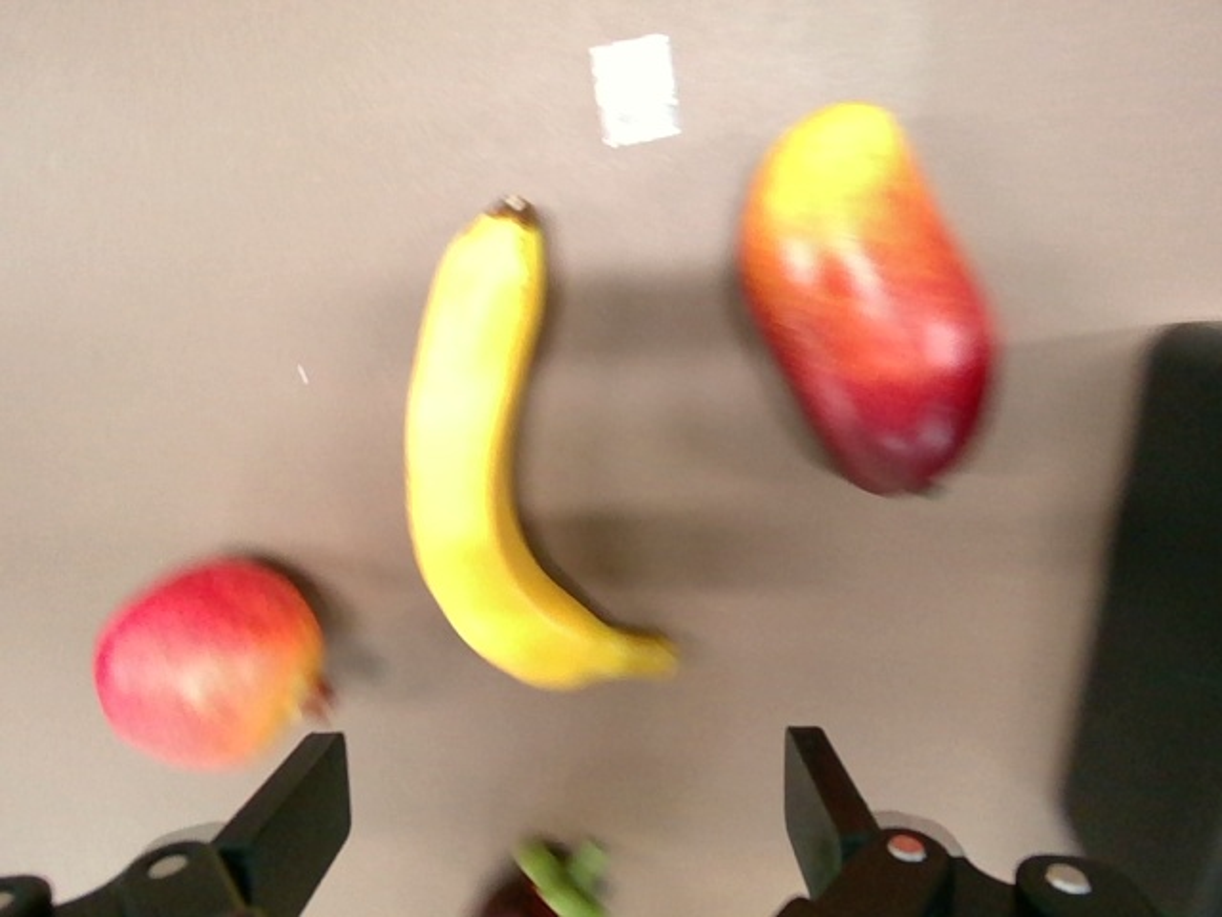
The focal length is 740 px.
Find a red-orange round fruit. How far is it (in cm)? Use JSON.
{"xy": [209, 660], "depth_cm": 26.6}
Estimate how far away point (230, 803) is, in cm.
37.3
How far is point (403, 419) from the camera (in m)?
0.288
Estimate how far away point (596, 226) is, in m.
0.255
